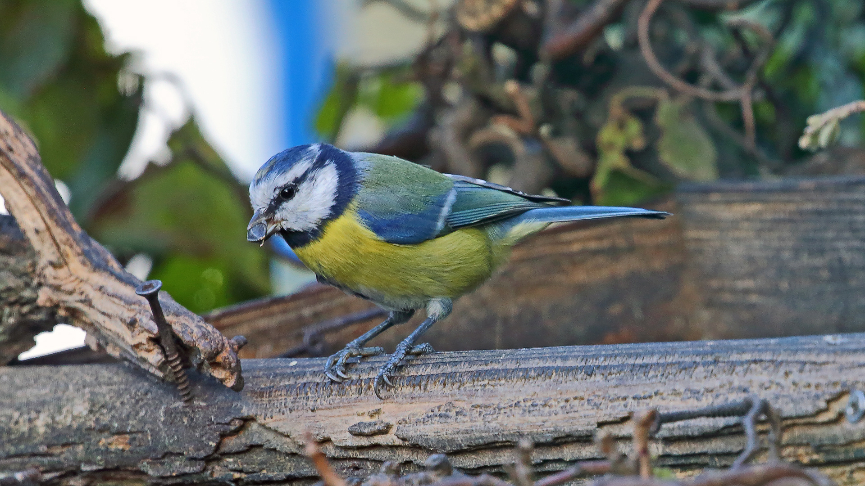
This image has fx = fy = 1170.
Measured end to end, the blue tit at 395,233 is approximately 118 mm.
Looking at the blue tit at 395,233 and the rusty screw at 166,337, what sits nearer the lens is the rusty screw.
